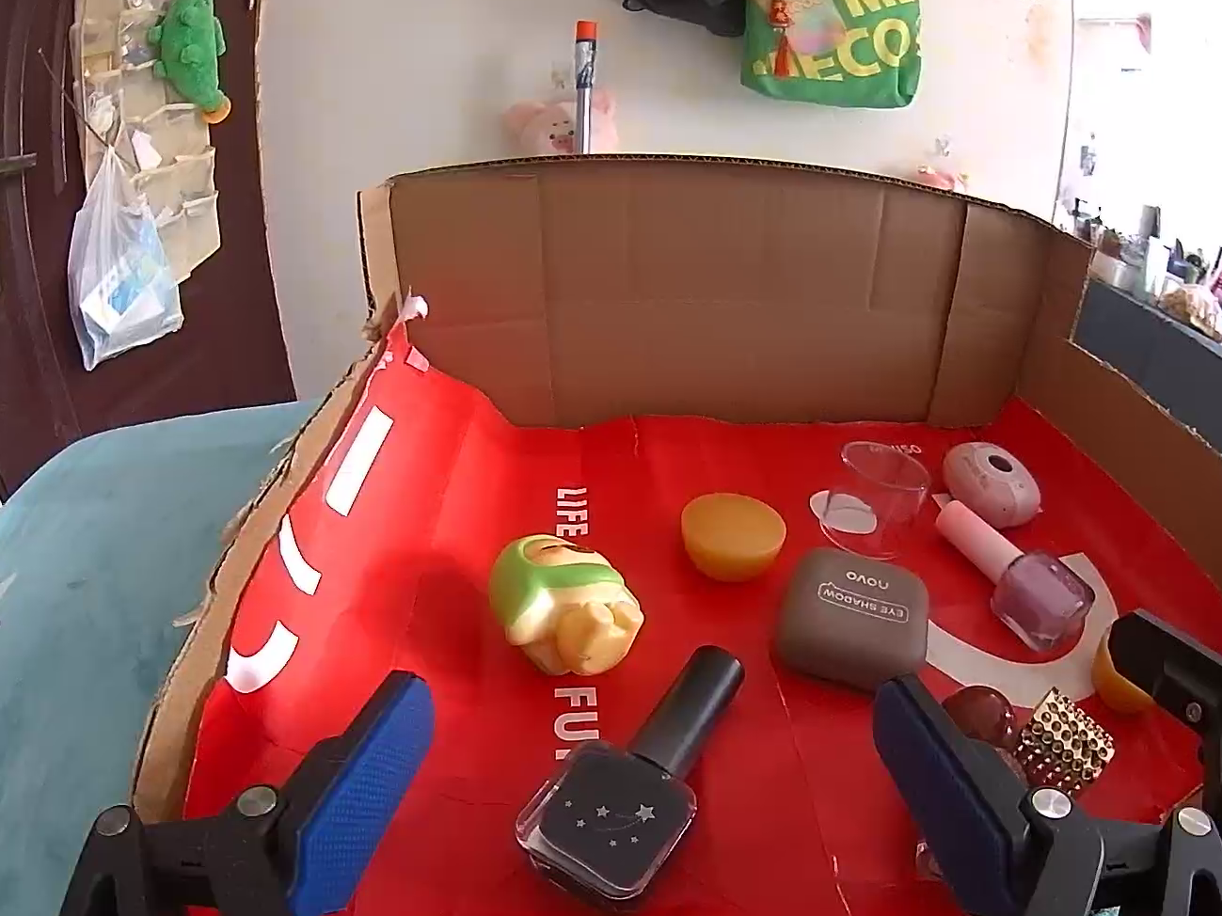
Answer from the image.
1. In standard image coordinates, where y grows downward, which of the green-yellow toy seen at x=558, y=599 or the dark nail polish bottle seen at x=599, y=829 has the larger y value?
the dark nail polish bottle
2. If this photo were flipped vertically, which side would the grey eyeshadow case seen at x=850, y=624 be on, left or right?
right
